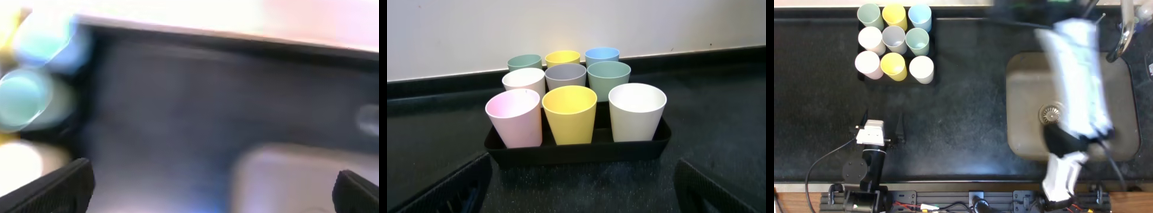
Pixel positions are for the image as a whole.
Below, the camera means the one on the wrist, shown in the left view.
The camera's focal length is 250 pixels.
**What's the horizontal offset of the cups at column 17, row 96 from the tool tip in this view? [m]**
Left: 0.264 m.

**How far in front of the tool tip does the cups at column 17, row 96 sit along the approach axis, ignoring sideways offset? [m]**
About 0.209 m.

